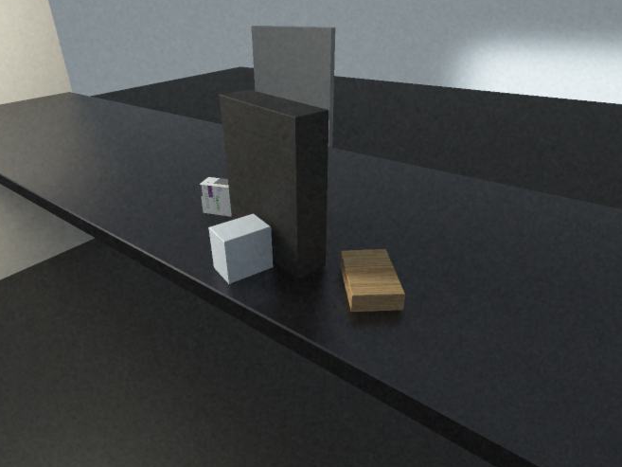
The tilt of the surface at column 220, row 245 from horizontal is 89°.
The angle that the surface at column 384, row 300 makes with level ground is 90°.
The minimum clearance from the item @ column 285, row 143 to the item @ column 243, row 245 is 0.6 cm.
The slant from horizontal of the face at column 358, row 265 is 0°.
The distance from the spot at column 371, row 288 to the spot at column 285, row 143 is 18.8 cm.
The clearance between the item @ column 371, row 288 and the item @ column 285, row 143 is 1.9 cm.
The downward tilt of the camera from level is 30°.
